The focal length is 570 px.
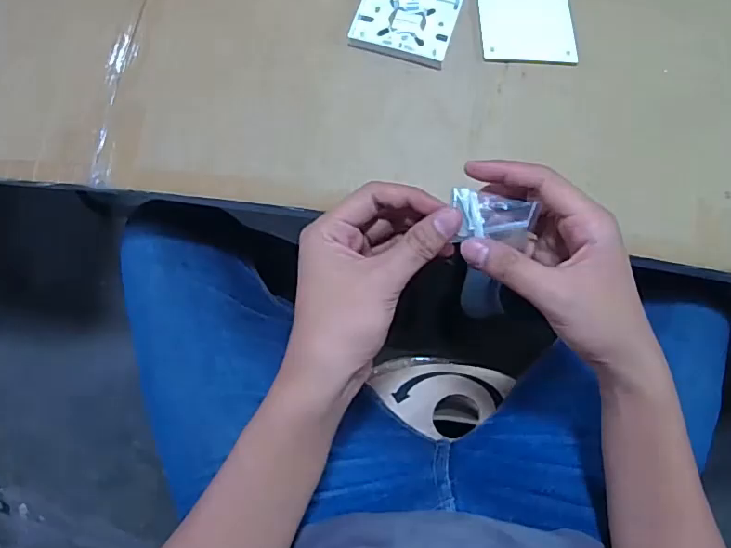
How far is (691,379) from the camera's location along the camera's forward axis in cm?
46.1

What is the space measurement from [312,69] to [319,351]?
0.273m

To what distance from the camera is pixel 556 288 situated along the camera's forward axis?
32.1cm

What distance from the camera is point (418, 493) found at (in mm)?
432

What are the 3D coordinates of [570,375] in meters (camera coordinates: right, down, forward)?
(0.195, 0.096, 0.516)

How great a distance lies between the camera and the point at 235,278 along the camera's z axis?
577 millimetres

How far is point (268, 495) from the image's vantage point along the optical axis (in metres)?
0.345

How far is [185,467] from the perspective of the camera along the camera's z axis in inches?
19.16

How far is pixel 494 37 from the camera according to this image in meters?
0.470

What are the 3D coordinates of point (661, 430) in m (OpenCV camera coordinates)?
(0.193, 0.100, 0.327)

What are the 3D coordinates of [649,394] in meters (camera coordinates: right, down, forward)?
(0.180, 0.075, 0.325)

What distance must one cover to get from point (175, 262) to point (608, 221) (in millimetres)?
419

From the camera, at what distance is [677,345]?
18.83 inches

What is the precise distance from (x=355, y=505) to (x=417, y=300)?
662 millimetres

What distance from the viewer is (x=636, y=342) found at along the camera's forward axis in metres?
0.326
